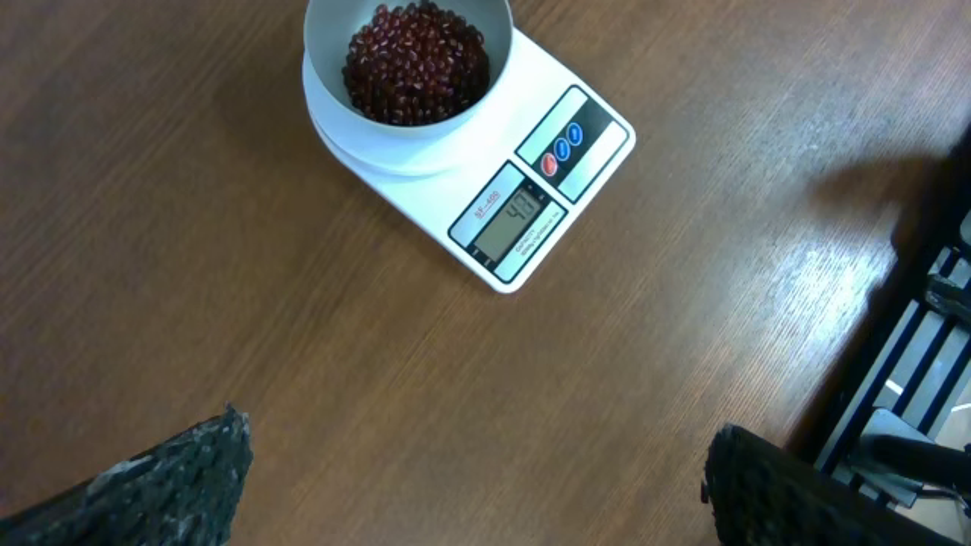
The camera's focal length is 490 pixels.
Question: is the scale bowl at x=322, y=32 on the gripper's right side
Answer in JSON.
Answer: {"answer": false}

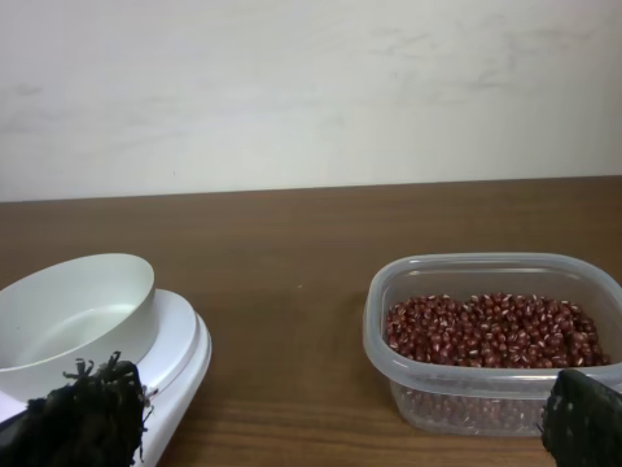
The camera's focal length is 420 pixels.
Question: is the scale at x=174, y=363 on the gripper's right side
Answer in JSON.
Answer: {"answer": false}

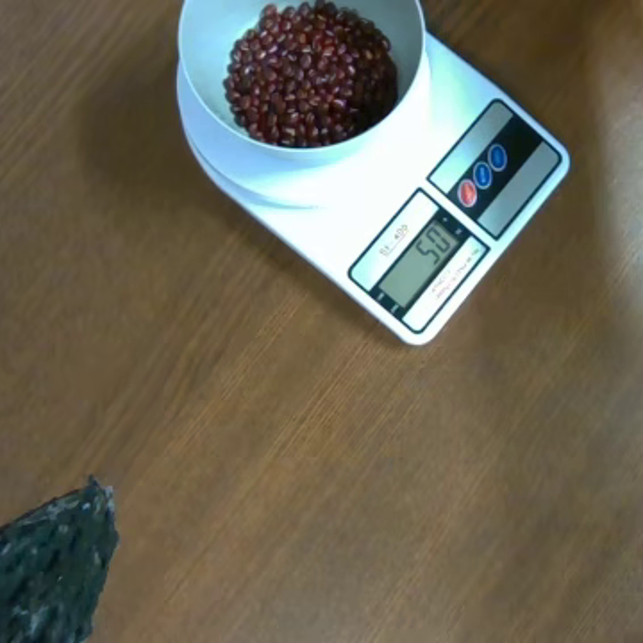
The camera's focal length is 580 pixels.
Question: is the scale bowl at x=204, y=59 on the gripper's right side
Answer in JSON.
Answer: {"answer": false}

